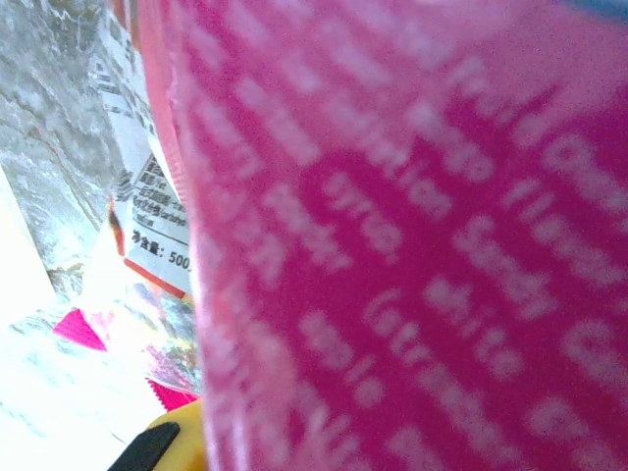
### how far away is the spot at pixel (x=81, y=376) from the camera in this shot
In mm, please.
255

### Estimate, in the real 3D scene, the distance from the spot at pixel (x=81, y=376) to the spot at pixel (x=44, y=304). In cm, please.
5.4

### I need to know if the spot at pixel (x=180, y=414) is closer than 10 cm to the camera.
Yes.

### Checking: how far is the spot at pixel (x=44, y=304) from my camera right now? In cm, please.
25.2

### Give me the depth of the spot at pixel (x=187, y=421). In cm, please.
6.4

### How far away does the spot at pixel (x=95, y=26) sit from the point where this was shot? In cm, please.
18.1

